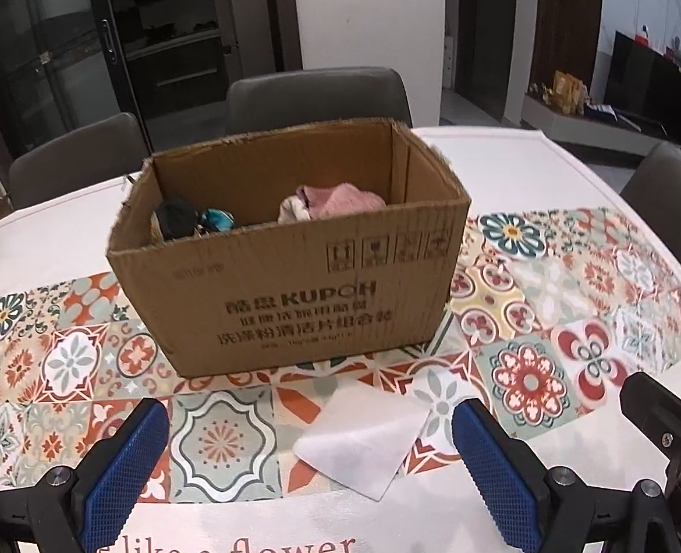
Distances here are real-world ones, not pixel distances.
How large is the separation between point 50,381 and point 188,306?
0.790 feet

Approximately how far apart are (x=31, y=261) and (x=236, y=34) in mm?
1339

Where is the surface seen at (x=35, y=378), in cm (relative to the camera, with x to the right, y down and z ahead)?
(-34.1, 10.9, 28.3)

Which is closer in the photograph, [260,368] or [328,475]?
[328,475]

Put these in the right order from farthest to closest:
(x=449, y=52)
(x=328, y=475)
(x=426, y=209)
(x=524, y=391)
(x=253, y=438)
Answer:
(x=449, y=52), (x=524, y=391), (x=253, y=438), (x=328, y=475), (x=426, y=209)

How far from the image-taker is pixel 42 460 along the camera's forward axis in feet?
0.726

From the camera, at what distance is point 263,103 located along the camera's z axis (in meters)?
0.650

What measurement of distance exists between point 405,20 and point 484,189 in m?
1.101

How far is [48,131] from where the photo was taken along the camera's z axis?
1.214 metres

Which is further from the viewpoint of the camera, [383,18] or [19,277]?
[383,18]

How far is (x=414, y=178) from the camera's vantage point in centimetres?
30.4

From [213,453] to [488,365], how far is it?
25.0 cm

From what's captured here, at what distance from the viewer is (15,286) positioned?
15.57 inches

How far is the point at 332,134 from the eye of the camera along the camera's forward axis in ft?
1.022

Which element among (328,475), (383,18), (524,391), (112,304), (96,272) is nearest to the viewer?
(328,475)

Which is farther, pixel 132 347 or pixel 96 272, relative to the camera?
pixel 96 272

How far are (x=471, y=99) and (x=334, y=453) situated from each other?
3.692 meters

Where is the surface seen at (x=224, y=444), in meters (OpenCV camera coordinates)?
(-0.091, 0.134, 0.255)

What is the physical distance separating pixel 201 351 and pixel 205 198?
151 millimetres

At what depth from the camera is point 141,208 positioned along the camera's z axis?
253 mm

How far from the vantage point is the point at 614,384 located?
0.902 ft

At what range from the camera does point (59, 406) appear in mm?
266

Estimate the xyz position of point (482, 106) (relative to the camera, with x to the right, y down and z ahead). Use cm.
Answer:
(135.8, -161.6, 293.7)
